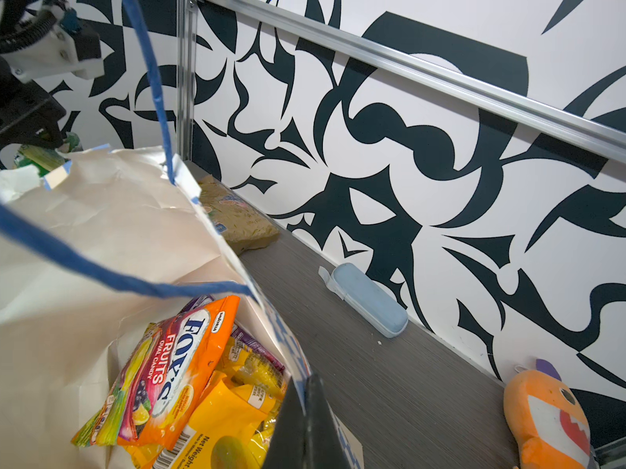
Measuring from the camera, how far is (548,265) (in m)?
0.448

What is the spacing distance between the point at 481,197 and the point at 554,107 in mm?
150

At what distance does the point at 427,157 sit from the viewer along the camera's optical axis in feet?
1.632

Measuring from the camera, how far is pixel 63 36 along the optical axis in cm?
26.7

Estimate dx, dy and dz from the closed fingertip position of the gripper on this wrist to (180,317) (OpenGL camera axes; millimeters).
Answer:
(-124, -21, -151)

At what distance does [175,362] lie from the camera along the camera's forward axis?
0.724 ft

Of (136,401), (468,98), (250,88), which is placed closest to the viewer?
(136,401)

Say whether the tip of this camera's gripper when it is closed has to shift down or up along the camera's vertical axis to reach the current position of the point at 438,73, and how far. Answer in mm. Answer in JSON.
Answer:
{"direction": "up", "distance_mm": 290}

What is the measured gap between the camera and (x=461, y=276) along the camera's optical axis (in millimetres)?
531

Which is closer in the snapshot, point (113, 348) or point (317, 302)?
point (113, 348)

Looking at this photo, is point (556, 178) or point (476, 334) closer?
point (556, 178)

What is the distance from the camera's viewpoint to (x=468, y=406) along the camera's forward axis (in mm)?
451

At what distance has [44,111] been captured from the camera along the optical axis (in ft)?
0.871

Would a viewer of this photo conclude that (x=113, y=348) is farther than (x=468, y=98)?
No

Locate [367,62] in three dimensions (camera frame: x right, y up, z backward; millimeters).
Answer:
(97, 285, -469)

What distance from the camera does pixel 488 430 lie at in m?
0.427

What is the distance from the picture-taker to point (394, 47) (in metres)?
0.460

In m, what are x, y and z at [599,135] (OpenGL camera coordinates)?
(0.378, 0.121, -0.347)

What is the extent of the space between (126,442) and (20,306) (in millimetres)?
128

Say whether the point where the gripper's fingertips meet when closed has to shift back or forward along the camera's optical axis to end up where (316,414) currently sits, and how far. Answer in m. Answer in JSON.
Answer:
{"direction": "back", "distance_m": 0.023}

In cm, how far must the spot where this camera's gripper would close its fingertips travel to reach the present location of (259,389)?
16.8

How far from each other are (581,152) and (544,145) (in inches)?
1.76

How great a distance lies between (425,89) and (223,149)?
0.573m

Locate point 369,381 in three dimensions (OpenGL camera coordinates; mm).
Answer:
(93, -227, -432)

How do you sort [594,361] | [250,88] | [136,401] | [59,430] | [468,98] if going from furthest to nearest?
[250,88], [594,361], [468,98], [59,430], [136,401]

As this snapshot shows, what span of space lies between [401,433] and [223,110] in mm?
796

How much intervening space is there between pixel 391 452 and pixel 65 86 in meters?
0.885
